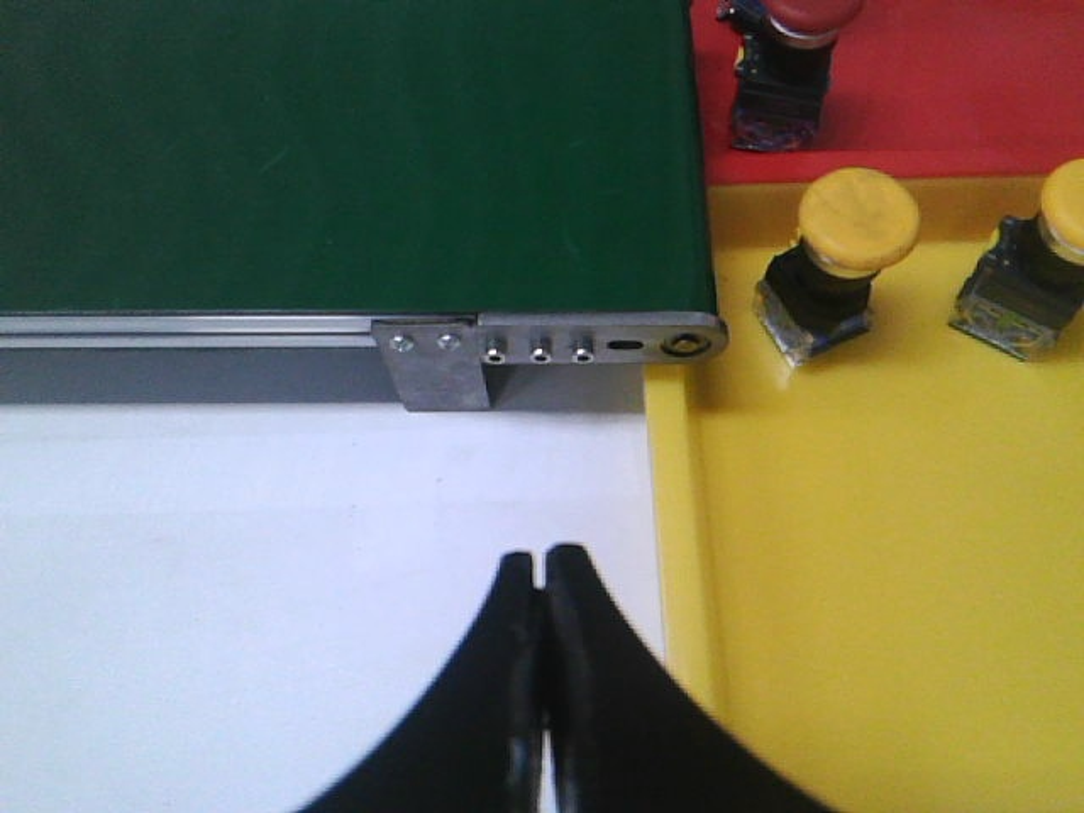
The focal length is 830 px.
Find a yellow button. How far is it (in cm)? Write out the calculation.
Position in the image: (856, 212)
Opposite edges: (821, 177), (895, 261)
Apparent size = √((895 − 821)² + (261 − 177)²) = 112 px
Physical size ≈ 3.7 cm
Distance = focal length × physical size / apparent size = 830 × 3.7 / 112 = 27.4 cm
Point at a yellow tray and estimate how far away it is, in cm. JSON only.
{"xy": [871, 507], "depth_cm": 30.8}
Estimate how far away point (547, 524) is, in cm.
31.3
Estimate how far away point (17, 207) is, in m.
0.294
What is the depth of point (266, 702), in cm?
28.8
